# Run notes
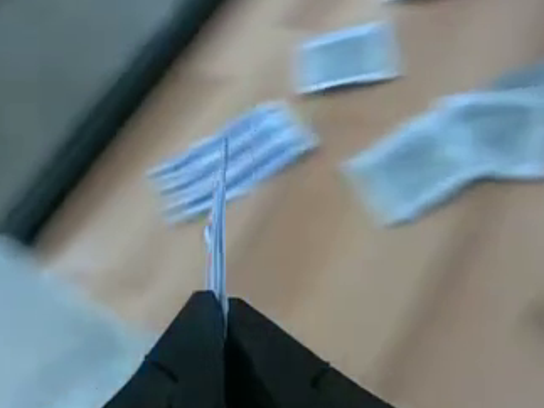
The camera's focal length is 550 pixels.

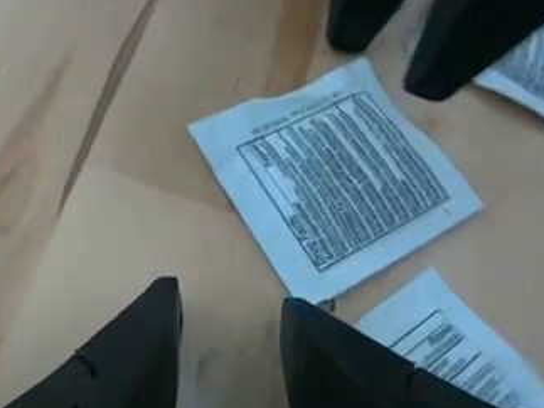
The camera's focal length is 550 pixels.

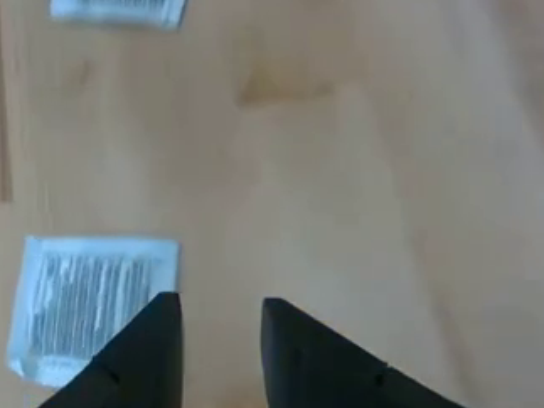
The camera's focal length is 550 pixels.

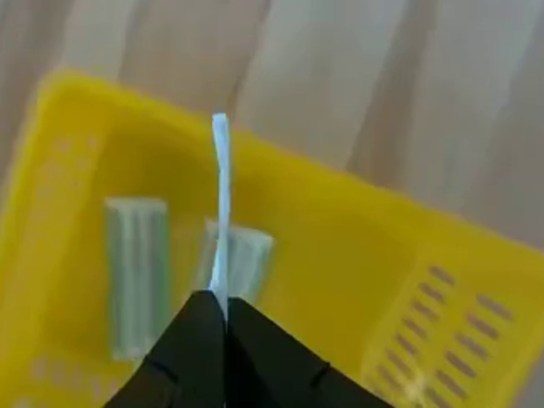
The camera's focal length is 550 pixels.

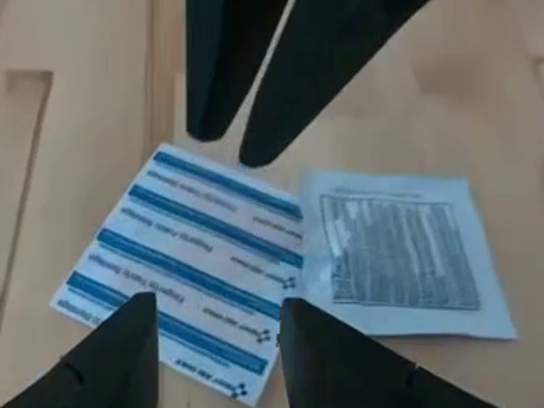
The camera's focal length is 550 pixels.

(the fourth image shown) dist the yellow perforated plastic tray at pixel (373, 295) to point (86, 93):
12.5 centimeters.
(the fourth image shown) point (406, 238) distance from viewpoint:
20.6 centimeters.
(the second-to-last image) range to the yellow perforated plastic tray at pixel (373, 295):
20.9 centimeters.
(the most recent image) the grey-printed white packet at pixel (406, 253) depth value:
16.4 centimeters.
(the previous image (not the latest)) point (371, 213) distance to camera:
20.2 centimeters.
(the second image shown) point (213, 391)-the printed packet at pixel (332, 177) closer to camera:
Point (213, 391).
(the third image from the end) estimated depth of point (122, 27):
20.7 centimeters.
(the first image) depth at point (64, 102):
185.3 centimeters.
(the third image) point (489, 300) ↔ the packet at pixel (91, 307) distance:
12.2 centimeters.
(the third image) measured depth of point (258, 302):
17.3 centimeters.
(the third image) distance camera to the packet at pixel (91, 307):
17.3 centimeters.
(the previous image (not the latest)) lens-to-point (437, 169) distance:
20.9 centimeters.
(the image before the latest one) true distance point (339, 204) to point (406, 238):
2.8 centimeters.
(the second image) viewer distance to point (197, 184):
12.5 centimeters.
